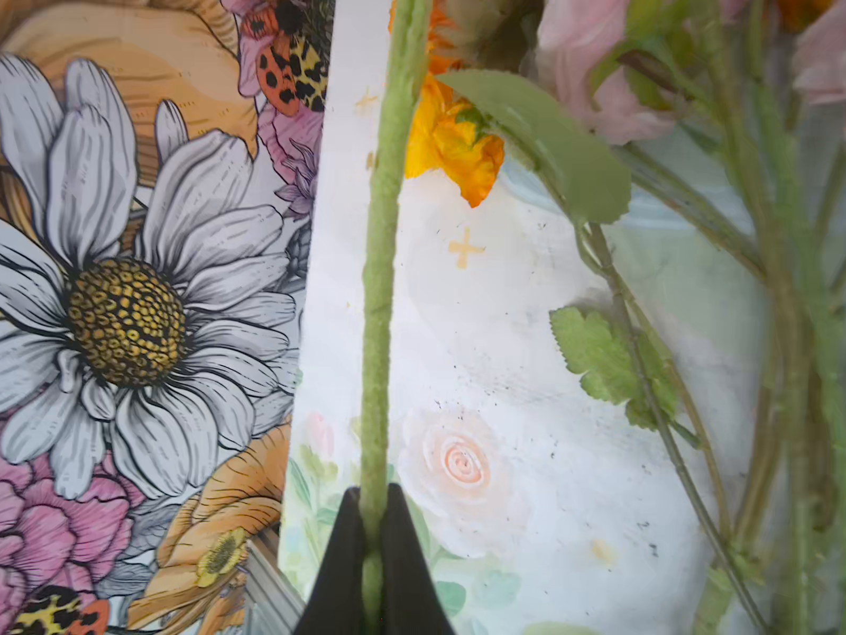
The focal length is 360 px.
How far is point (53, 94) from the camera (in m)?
0.218
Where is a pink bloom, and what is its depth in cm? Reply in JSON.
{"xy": [581, 29], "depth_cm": 12.9}
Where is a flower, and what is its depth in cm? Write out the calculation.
Pixel: (130, 364)
Edges: (25, 61), (173, 494)
Apparent size = √((173 - 25)² + (494 - 61)²) = 458 px
True size ≈ 33.3 cm
Distance from the camera = focal length · true size / apparent size = 360 · 33.3 / 458 = 26.2 cm
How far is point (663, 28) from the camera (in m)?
0.124
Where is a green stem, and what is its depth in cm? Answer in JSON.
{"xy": [384, 226], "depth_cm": 7.9}
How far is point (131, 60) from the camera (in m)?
0.242
